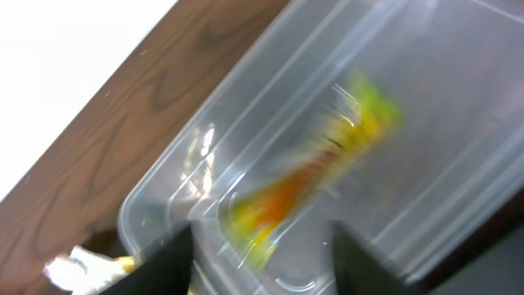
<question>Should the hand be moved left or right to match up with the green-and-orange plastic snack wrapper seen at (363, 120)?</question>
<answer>Right, as far as I can tell.</answer>
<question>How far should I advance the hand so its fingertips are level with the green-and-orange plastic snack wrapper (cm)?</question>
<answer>13.5 centimeters more.</answer>
